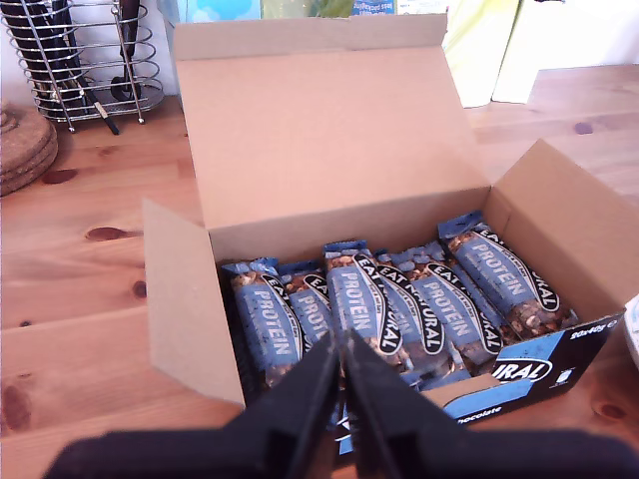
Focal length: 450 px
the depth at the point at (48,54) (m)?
0.533 m
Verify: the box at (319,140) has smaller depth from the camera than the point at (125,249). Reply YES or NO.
YES
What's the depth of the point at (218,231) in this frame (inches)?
12.3 in
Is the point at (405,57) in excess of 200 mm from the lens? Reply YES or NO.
YES
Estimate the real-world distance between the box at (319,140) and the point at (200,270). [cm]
14.4 cm
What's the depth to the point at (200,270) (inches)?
10.5 in
